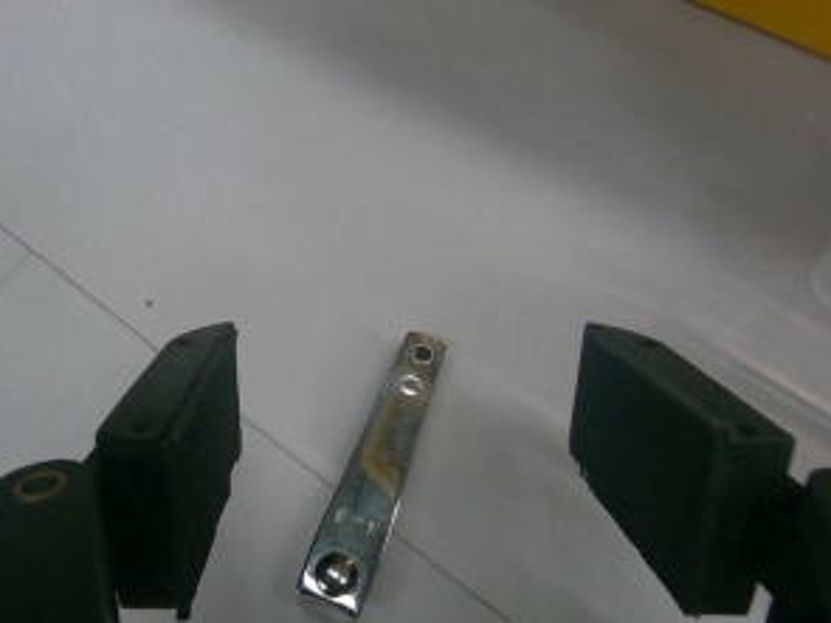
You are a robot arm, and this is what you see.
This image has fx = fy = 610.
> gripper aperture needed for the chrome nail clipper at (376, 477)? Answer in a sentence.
I'd say 1 cm.
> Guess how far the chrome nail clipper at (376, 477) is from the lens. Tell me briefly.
Depth: 12 cm.
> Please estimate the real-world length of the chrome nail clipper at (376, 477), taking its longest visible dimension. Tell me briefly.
Probably 5 cm.
